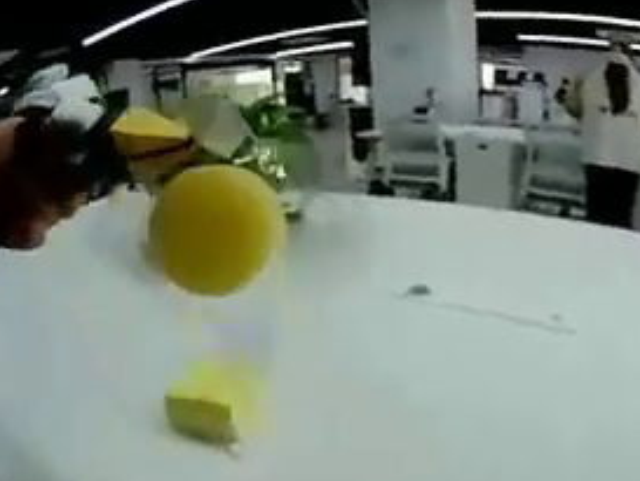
Going straight from the yellow ball-shaped sample at (219, 231) to the white table at (584, 432) covers 368mm.
For the spot at (615, 85) versus the yellow ball-shaped sample at (219, 231), the deeper object is the spot at (615, 85).
Comparing the spot at (341, 55) and the white table at (584, 432), the smaller distance from the camera belongs to the white table at (584, 432).
The estimated distance from the spot at (301, 217) to the spot at (341, 55) is 4855mm.
Comparing the spot at (301, 217) with the spot at (488, 451), the nearer to the camera is the spot at (488, 451).
